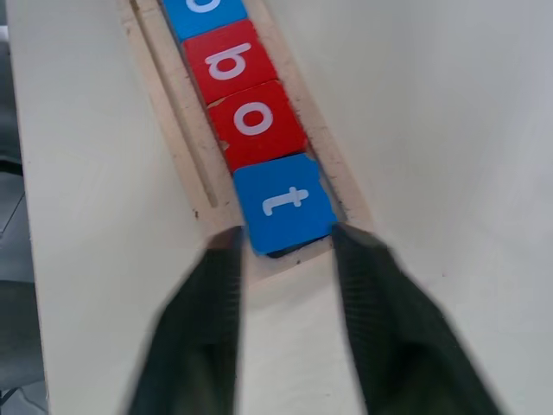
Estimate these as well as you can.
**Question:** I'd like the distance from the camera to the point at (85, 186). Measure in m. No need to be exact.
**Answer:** ~0.15 meters

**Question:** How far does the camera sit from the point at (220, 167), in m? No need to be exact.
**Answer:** ~0.13 meters

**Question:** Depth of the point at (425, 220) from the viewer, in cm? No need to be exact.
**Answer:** ~14 centimeters

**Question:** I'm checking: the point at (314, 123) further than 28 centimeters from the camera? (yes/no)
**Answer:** no

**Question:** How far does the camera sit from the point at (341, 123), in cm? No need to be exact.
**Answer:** ~15 centimeters

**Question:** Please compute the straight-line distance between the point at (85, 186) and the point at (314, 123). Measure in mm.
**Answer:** ~104 millimeters

